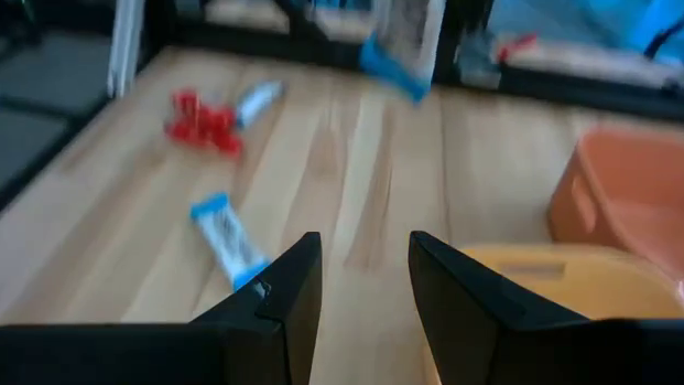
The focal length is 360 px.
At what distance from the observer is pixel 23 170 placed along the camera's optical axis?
1.072 ft

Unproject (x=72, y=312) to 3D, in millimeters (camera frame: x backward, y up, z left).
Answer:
(-246, -83, 187)

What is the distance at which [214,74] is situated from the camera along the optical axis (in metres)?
0.46

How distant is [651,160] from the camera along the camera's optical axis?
12.60 inches

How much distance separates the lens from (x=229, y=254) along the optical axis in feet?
0.89

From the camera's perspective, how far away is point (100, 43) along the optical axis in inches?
19.44

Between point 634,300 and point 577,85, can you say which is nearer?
point 634,300

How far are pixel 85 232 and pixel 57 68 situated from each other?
28.3 centimetres

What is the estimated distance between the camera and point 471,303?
0.225 feet

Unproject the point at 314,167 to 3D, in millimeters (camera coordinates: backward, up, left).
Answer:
(-360, 25, 28)

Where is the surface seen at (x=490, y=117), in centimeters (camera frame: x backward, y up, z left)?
(-43.9, 9.2, -18.2)

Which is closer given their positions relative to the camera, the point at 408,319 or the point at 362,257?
the point at 408,319

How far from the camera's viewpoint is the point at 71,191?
0.32 metres

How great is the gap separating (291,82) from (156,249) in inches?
10.68

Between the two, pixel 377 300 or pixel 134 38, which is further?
pixel 134 38

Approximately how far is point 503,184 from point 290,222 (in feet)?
0.71

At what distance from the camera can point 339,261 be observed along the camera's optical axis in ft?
0.95

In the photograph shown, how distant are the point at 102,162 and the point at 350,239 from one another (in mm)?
250

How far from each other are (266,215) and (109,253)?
0.12 metres

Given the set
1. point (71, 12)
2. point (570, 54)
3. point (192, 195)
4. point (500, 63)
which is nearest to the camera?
point (192, 195)

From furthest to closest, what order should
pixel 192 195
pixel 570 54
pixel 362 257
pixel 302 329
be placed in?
pixel 570 54 > pixel 192 195 > pixel 362 257 > pixel 302 329

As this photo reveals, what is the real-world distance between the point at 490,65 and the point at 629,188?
217 mm

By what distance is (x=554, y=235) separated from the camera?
31.5 cm
